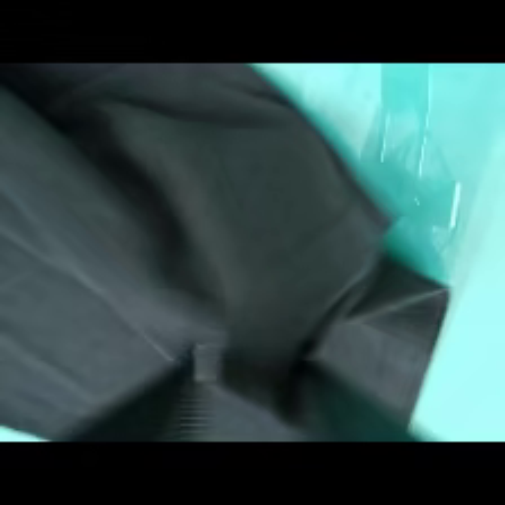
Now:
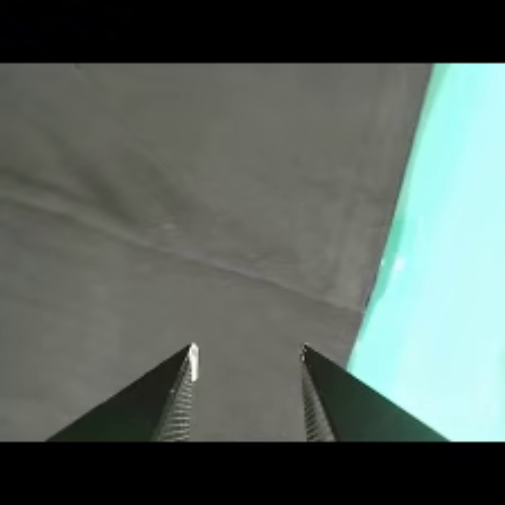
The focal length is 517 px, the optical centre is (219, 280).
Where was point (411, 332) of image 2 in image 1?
[466, 374]
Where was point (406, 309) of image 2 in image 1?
[462, 351]
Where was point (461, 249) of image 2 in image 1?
out of view
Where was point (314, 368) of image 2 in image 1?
on the gripper
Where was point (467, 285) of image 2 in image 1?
out of view
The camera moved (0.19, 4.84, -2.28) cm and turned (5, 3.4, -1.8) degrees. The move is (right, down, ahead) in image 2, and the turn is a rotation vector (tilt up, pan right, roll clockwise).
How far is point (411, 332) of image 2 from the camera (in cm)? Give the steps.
Same point in image 1: (466, 374)
Lens distortion: small
Without the rotation = (466, 374) rotated by (-5, -3.4, 1.8) degrees = (430, 426)
Shift in y = 426 - 332 = 94 px
Pixels from centre = 426 - 280 = 146 px
Depth = (focal length × move down - pixels from centre × move ahead) / shift = (517 × 4.84 - 146 × (-2.28)) / 94 = (2502.28 - (-332.88)) / 94 = 2835.16 / 94 = 30.2 cm
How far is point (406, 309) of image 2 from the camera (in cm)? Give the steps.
Same point in image 1: (462, 351)
Lens distortion: small
Without the rotation = (462, 351) rotated by (-5, -3.4, 1.8) degrees = (426, 402)
Shift in y = 402 - 309 = 93 px
Pixels from centre = 402 - 280 = 122 px
Depth = (focal length × move down - pixels from centre × move ahead) / shift = (517 × 4.84 - 122 × (-2.28)) / 93 = (2502.28 - (-278.16)) / 93 = 2780.44 / 93 = 29.9 cm
